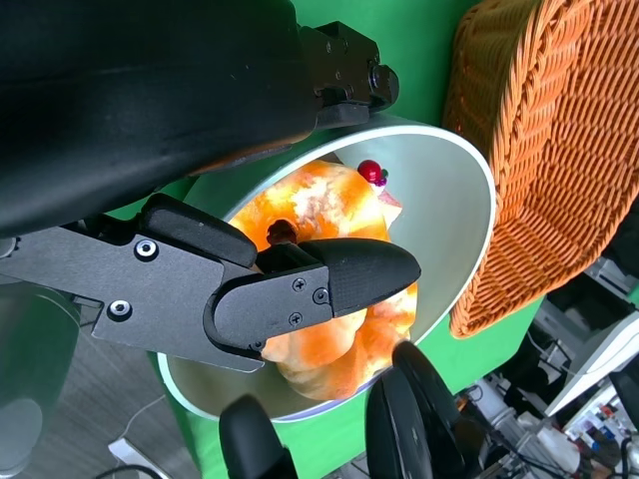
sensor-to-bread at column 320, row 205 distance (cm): 18.8
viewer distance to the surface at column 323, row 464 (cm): 65.1
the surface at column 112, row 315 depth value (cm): 9.7
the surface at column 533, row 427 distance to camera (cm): 241.7
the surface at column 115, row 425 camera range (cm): 134.2
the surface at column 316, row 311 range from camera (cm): 13.0
